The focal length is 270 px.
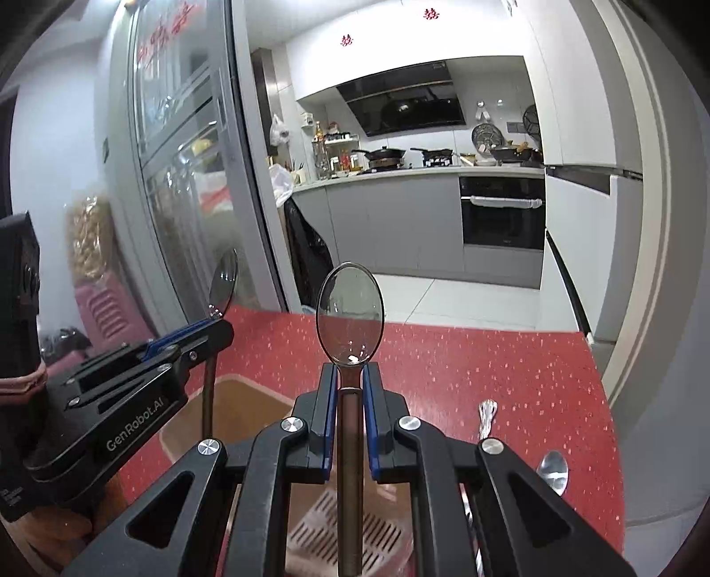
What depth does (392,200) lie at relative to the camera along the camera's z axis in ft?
5.87

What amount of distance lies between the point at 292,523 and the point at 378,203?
76.12 inches

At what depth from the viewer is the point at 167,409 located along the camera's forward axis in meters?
0.08

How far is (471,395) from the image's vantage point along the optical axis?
0.28 metres

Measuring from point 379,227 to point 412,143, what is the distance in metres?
0.81

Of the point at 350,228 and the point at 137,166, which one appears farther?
the point at 350,228

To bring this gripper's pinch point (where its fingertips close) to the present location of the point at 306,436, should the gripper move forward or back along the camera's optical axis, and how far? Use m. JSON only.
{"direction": "back", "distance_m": 0.050}

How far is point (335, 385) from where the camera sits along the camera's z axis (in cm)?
10.7

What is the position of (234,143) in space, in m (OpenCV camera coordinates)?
(-0.216, -0.306, 0.424)

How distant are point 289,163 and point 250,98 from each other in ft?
6.35

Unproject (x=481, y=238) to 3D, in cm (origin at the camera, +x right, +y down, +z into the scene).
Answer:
(85.6, -41.7, 156.4)

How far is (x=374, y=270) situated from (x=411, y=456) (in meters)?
2.11

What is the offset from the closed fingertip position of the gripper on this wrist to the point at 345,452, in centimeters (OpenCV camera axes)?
(-0.2, 2.1, -3.5)

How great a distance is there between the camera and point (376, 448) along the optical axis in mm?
74

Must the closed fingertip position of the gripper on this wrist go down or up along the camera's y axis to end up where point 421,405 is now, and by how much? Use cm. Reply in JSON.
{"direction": "down", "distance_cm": 7.9}

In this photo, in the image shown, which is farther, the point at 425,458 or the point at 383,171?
the point at 383,171

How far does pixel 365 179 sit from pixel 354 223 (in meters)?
0.36

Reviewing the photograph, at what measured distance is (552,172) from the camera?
68.6 centimetres

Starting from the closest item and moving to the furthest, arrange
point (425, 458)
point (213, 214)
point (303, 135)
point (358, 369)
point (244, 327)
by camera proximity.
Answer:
point (425, 458) → point (358, 369) → point (244, 327) → point (213, 214) → point (303, 135)

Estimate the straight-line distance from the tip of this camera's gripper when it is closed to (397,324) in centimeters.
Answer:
33.2

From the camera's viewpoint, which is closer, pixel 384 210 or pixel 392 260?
pixel 384 210

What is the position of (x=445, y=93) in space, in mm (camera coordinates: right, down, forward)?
(752, -1612, 1535)

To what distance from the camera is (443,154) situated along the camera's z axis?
1647 millimetres

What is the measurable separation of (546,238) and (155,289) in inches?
65.73

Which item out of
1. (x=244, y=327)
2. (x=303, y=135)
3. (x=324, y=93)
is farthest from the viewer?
(x=303, y=135)

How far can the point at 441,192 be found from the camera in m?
1.57

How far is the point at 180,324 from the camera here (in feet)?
3.37
